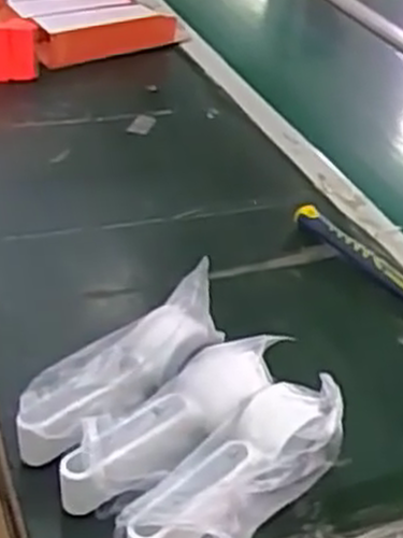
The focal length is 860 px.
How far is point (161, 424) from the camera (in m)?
0.564
